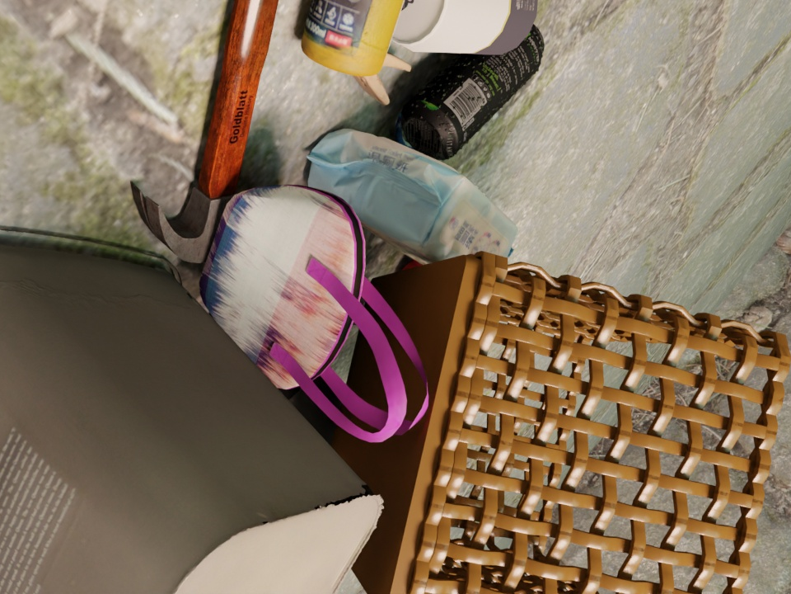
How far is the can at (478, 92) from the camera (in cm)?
58.3
